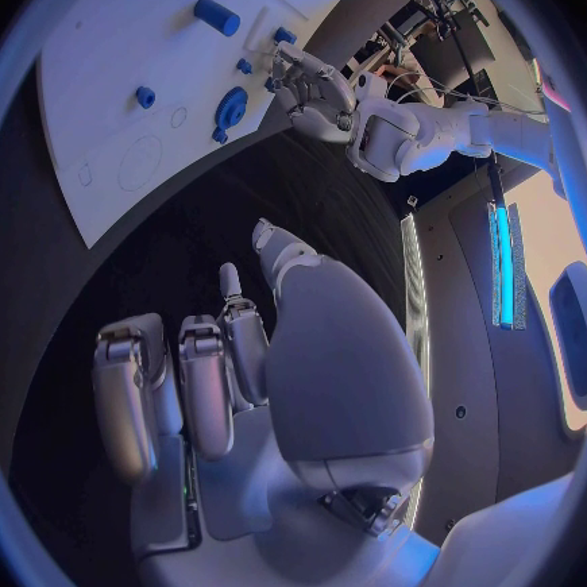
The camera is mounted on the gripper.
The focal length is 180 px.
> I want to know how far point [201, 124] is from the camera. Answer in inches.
Point [201, 124] appears at a camera distance of 7.8 in.
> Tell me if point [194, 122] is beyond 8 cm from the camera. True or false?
true
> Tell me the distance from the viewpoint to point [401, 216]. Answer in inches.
The range from the camera to point [401, 216] is 105.3 in.
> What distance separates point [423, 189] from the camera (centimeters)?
Point [423, 189] appears at a camera distance of 227.4 cm.
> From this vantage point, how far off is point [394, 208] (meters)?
From the lens, point [394, 208] is about 2.643 m away.
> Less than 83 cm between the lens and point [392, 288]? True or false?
false
